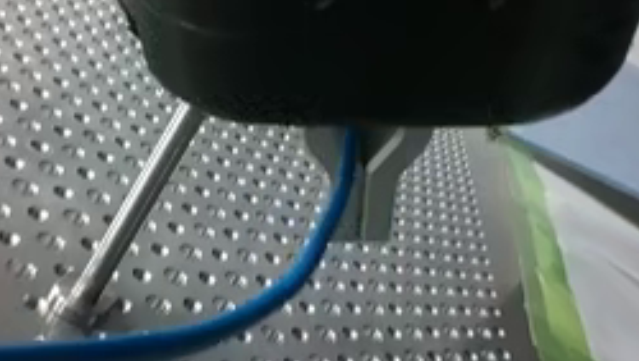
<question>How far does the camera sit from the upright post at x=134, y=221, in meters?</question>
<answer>0.219 m</answer>
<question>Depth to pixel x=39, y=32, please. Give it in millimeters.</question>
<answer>382 mm</answer>
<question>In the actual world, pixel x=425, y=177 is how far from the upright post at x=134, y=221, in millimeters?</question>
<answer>343 mm</answer>
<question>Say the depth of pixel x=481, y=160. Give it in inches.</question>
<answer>26.6 in</answer>
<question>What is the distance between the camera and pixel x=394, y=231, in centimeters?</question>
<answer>42.3 cm</answer>
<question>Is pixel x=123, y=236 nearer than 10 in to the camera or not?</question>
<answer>yes</answer>
